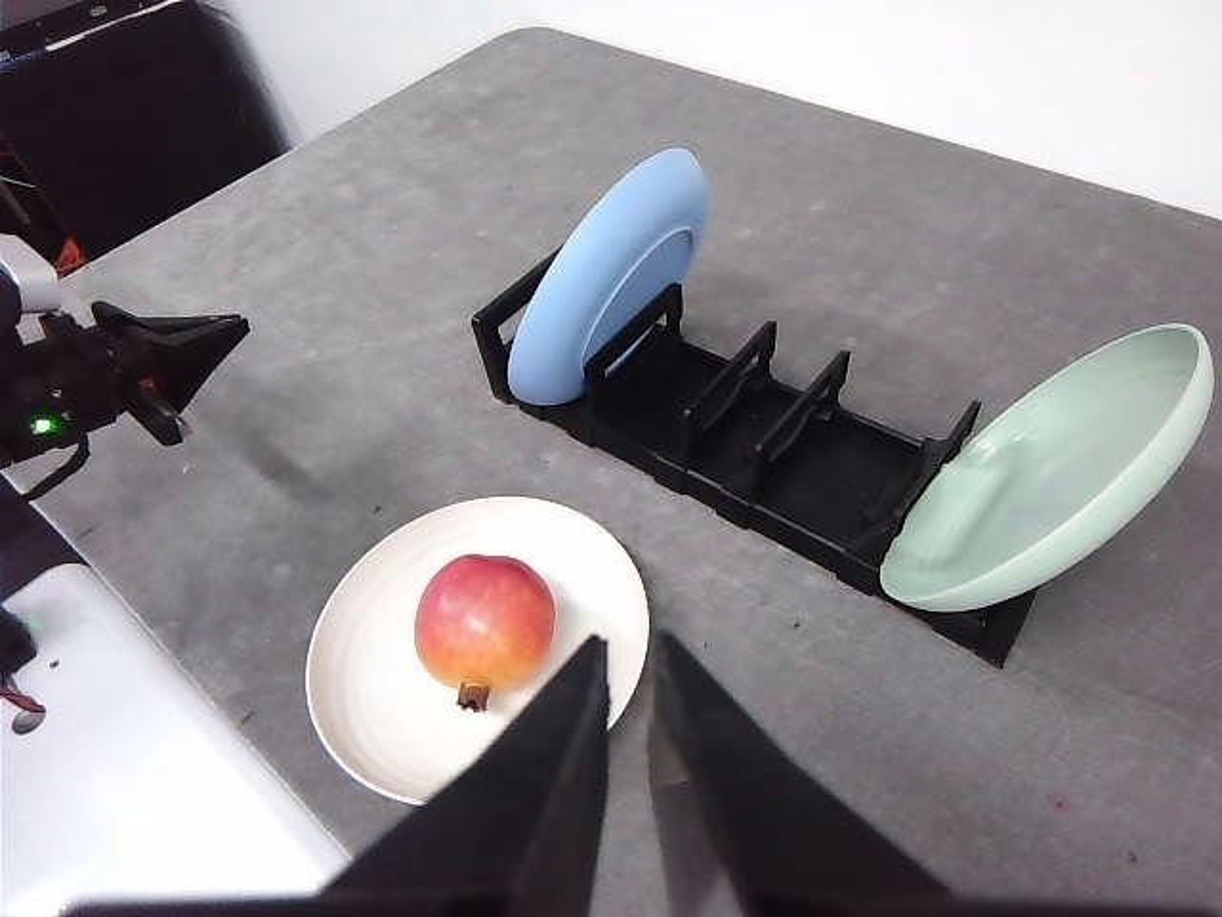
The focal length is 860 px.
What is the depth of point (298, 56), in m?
1.498
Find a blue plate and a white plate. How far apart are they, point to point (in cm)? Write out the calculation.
Blue plate: at (634, 247), depth ≈ 51.2 cm
White plate: at (392, 725), depth ≈ 49.0 cm
Gap across the image ≈ 30.8 cm
Depth gap = 51.2 − 49.0 = 2.2 cm
Total distance = √(gap across the image² + depth gap²) = √(30.8² + 2.2²) = 30.9 cm
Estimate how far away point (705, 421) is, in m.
0.572
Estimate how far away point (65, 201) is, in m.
1.527
